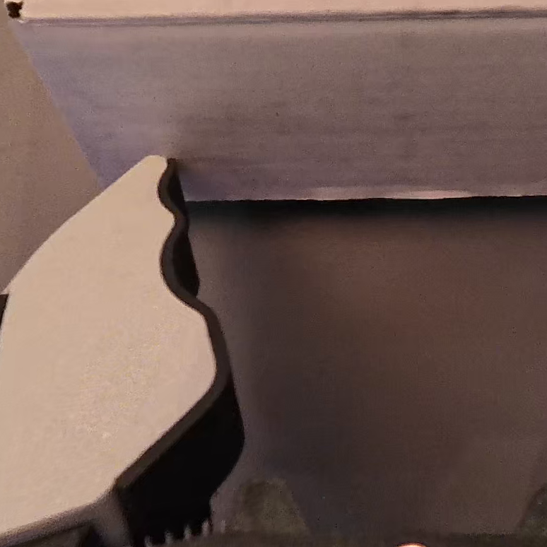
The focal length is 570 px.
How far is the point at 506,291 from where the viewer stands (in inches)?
5.73

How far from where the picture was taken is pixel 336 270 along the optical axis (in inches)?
6.26

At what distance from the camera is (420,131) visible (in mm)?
122

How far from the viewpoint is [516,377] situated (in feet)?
0.475

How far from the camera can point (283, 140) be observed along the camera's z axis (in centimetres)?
13.3

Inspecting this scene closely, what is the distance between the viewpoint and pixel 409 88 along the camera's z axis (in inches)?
4.43

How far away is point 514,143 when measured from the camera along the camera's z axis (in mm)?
120

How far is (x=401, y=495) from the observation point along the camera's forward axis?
0.503 feet
